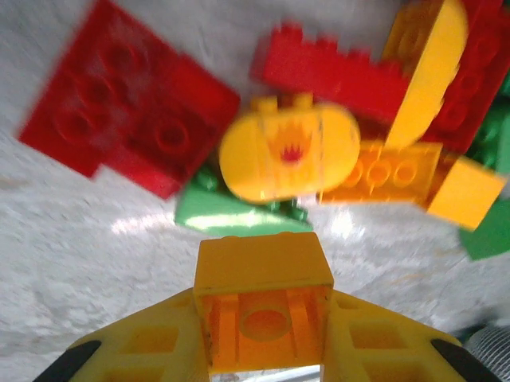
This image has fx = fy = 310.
Compared to 3 inches, is the yellow sloped plastic brick @ <285, 153> wider?
[a] No [b] Yes

[a] No

Tell me the actual length of the yellow sloped plastic brick @ <285, 153>.
[a] 5.0 inches [b] 2.4 inches

[b] 2.4 inches

